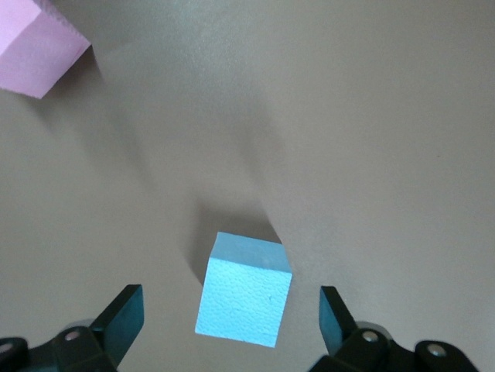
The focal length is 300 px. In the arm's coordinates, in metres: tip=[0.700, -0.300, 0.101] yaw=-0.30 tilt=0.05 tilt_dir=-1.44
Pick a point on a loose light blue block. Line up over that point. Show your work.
Loose light blue block: at (244, 297)
Where the gripper would land: (233, 270)
Error right in the picture ≈ 0.007 m
Error up in the picture ≈ -0.021 m
Picture right, in the arm's axes = (cos(yaw), sin(yaw)) = (cos(-0.30), sin(-0.30)) = (0.955, -0.296)
Picture up, in the arm's axes = (-sin(yaw), cos(yaw)) = (0.296, 0.955)
Move = error right × picture right + error up × picture up = 0.007 × (0.955, -0.296) + (-0.021) × (0.296, 0.955) = (0.000, -0.022) m
Target = tip + move = (0.700, -0.300) + (0.000, -0.022) = (0.700, -0.322) m
Distance to move = √(0.000² + (-0.022)²) = 0.022 m
Already lined up (within 0.02 m)? 0.022 ≥ 0.02, so no
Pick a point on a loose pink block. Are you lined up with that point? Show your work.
Loose pink block: at (35, 46)
Where the gripper would land: (233, 270)
Error right in the picture ≈ -0.131 m
Error up in the picture ≈ 0.154 m
Picture right, in the arm's axes = (cos(yaw), sin(yaw)) = (cos(-0.30), sin(-0.30)) = (0.955, -0.296)
Picture up, in the arm's axes = (-sin(yaw), cos(yaw)) = (0.296, 0.955)
Move = error right × picture right + error up × picture up = -0.131 × (0.955, -0.296) + 0.154 × (0.296, 0.955) = (-0.080, 0.186) m
Target = tip + move = (0.700, -0.300) + (-0.080, 0.186) = (0.620, -0.114) m
Distance to move = √((-0.080)² + 0.186²) = 0.202 m
Lined up (within 0.02 m)? 0.202 ≥ 0.02, so no
